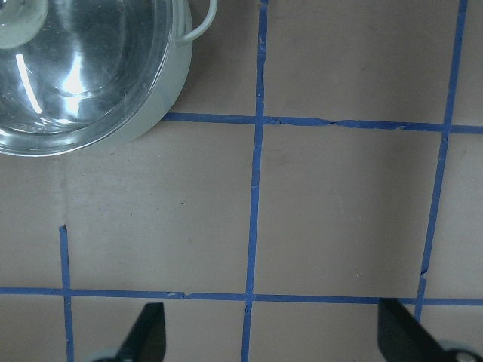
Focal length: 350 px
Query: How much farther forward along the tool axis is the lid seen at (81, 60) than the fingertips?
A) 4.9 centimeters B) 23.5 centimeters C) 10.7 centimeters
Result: B
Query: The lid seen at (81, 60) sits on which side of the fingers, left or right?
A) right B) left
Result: B
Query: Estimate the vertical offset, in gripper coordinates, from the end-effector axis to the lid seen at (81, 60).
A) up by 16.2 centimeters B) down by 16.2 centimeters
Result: A
